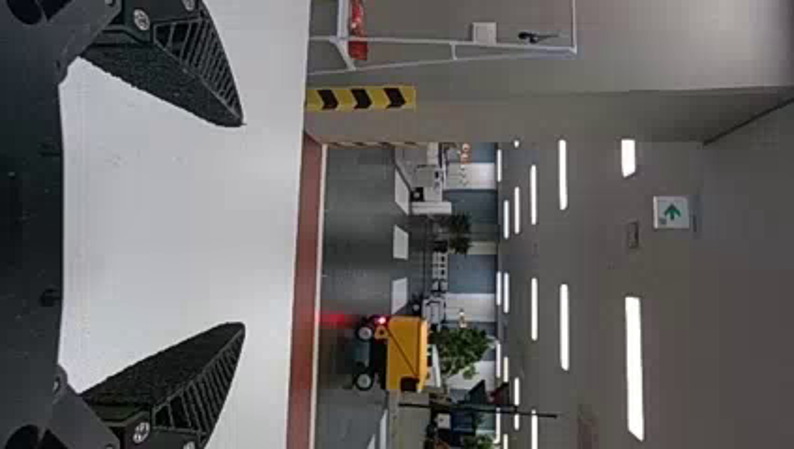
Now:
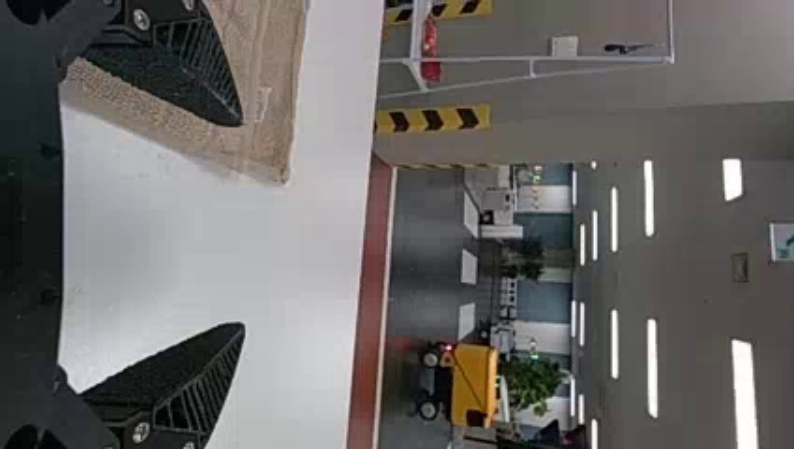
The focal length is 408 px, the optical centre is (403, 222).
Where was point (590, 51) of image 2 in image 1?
[507, 38]
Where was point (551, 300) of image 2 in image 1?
[479, 271]
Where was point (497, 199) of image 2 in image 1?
[426, 176]
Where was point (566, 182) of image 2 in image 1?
[492, 160]
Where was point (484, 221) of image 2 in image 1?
[414, 198]
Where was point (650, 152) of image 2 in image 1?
[561, 133]
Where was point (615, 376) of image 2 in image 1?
[534, 339]
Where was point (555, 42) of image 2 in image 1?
[475, 27]
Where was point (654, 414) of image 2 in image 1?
[566, 368]
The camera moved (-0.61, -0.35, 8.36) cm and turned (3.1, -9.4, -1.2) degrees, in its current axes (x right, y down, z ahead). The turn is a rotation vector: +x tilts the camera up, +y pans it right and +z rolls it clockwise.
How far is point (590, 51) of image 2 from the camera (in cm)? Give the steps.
In image 1: (507, 38)
Lens distortion: small
With the camera's turn undone = (507, 38) rotated by (-3.1, 9.4, 1.2) degrees = (583, 57)
Parallax in x = 583 - 590 = -7 px, too small to triangulate
Depth: about 200.2 cm
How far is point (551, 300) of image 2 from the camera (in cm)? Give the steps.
In image 1: (479, 271)
Lens distortion: small
With the camera's turn undone = (479, 271) rotated by (-3.1, 9.4, 1.2) degrees = (551, 299)
Parallax in y = 299 - 300 = -1 px, too small to triangulate
Depth: about 1283.1 cm
